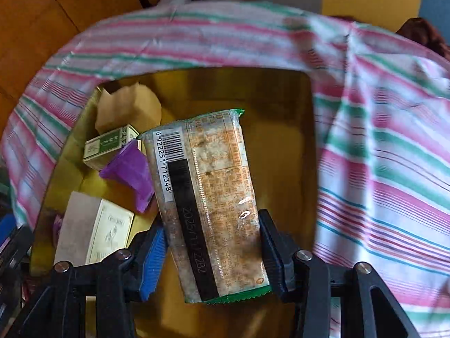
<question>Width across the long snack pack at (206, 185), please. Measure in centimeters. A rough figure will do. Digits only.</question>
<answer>5</answer>
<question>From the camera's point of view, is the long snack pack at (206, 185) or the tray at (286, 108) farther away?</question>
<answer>tray</answer>
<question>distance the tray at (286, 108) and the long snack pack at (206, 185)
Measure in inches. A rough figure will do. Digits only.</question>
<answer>6</answer>
